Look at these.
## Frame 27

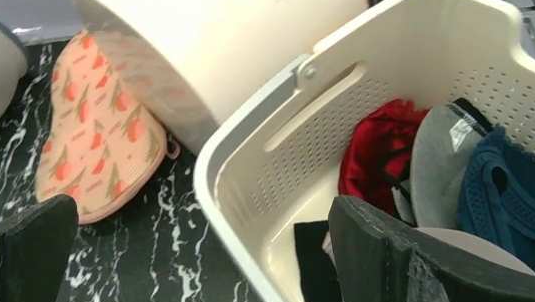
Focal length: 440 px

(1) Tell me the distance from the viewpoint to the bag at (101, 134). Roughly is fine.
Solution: 0.50 metres
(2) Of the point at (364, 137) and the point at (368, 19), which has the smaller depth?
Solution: the point at (368, 19)
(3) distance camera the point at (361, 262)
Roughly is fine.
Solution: 0.12 metres
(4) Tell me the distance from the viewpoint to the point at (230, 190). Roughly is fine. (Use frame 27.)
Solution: 0.34 metres
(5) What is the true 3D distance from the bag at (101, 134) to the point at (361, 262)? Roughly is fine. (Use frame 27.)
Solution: 0.45 metres
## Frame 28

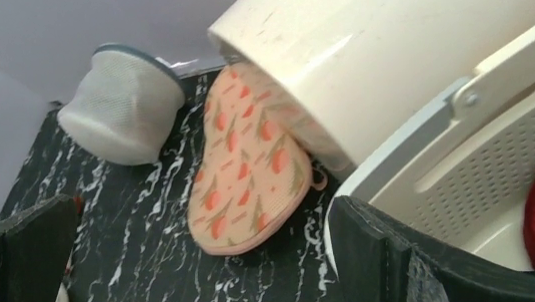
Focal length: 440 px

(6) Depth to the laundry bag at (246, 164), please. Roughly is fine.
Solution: 0.52 metres
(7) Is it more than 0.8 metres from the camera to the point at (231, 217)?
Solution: no
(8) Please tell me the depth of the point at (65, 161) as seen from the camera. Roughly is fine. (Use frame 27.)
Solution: 0.50 metres
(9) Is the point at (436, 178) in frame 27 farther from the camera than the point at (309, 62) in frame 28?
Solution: yes
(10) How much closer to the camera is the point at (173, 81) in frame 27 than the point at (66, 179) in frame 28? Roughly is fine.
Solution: 0.44 metres
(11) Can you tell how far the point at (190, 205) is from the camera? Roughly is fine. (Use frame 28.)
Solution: 0.55 metres
